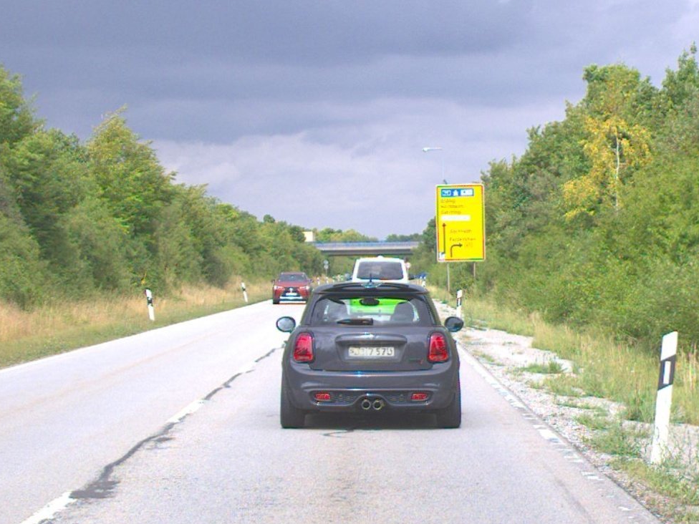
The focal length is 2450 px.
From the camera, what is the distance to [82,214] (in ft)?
262

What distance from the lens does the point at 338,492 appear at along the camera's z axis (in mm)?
16693

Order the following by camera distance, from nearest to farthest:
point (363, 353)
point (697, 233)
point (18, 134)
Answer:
1. point (363, 353)
2. point (697, 233)
3. point (18, 134)

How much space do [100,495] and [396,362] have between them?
6.12 meters

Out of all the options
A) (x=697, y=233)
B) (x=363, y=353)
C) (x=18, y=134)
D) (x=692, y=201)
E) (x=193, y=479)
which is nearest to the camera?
(x=193, y=479)

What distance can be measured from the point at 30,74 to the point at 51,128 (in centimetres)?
324

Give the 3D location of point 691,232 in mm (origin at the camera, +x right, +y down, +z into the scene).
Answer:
(6492, -563, 46535)

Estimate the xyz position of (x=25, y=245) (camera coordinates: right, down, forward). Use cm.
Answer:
(-934, -47, 7090)

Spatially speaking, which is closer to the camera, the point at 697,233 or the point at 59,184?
the point at 697,233

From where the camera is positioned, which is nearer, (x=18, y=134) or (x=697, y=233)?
(x=697, y=233)

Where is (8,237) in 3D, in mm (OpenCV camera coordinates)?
(-9888, -700, 71408)

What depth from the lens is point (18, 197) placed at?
74167 mm

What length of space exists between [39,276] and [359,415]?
46.4m

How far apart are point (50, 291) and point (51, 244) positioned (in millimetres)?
4210

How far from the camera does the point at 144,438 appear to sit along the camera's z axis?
22105 millimetres

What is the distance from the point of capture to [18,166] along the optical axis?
74.8m

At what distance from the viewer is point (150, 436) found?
72.6 ft

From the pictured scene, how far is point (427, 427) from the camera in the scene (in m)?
23.4

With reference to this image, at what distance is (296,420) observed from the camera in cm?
2471

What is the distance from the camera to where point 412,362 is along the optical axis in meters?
22.2

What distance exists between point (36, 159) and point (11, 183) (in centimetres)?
217

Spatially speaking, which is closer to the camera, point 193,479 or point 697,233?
point 193,479

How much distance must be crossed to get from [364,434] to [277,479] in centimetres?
447
